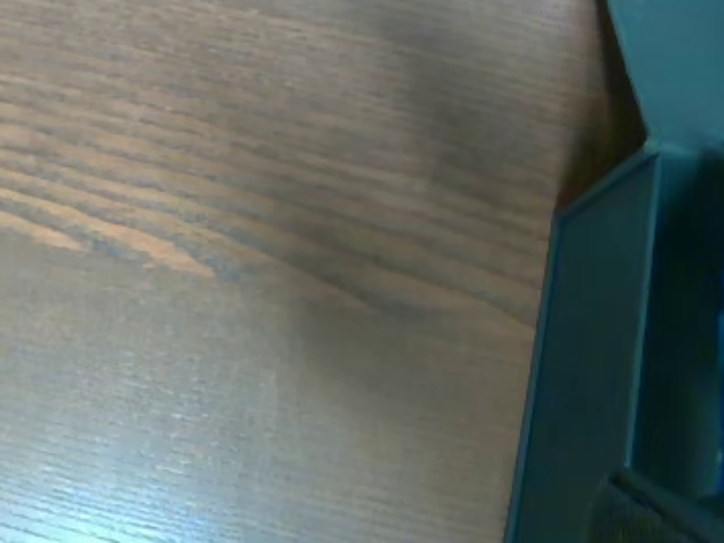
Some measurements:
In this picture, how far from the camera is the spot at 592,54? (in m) Approx. 0.360 meters
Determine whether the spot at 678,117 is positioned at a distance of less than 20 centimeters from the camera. No
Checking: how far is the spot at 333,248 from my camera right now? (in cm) Approx. 31.3 centimeters
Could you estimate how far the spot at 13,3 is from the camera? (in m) Approx. 0.318 meters
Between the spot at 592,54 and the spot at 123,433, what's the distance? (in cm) Approx. 30.0 centimeters
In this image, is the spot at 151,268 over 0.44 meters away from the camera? No
